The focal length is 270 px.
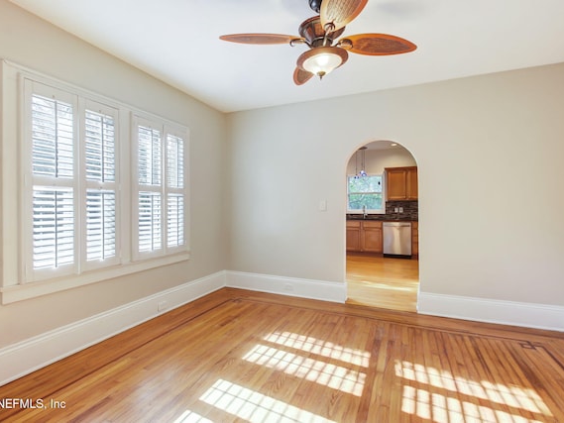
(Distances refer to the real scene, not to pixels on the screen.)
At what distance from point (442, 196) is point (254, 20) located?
2779mm

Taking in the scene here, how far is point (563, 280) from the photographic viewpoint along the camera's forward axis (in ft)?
9.66

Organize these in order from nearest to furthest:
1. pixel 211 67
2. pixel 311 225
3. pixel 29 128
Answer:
1. pixel 29 128
2. pixel 211 67
3. pixel 311 225

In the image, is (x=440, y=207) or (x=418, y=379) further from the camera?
(x=440, y=207)

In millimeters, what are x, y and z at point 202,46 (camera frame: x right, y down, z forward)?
(-740, -1533, 2511)

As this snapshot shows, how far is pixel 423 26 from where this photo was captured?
228cm

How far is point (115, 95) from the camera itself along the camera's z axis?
8.87 feet

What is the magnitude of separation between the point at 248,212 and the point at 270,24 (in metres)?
2.67

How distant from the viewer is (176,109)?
3.47 metres

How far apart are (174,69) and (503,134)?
3.68 meters

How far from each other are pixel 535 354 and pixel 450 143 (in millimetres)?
2228

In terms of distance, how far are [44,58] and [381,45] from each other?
262 centimetres

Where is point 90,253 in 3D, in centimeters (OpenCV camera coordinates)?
(-176, 38, 245)

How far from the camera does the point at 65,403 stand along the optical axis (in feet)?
5.69

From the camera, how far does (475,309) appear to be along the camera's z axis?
319 cm

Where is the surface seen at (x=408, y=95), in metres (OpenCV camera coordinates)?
(1.57, -1.44, 3.44)

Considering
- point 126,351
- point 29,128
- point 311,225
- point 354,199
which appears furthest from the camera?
point 354,199

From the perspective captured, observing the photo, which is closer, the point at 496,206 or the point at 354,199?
the point at 496,206

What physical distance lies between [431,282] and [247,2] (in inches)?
135

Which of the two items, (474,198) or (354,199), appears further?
(354,199)

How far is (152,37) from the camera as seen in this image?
238 cm

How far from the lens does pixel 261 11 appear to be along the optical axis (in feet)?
6.78

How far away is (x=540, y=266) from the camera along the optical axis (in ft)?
9.86
